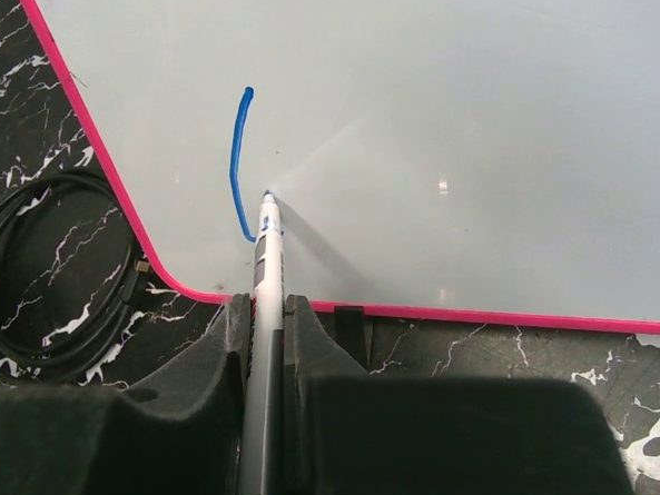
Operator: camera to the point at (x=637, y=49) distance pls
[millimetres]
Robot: Estimated at 133 millimetres.
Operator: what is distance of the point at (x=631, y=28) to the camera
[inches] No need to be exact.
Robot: Maybe 5 inches.
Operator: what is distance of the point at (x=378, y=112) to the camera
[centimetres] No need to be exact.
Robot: Its depth is about 16 centimetres.
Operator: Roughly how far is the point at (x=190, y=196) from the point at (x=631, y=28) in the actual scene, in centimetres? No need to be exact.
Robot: ~16 centimetres
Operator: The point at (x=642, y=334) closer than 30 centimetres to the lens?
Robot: Yep.
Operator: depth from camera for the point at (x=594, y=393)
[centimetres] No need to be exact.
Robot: Close to 21 centimetres.
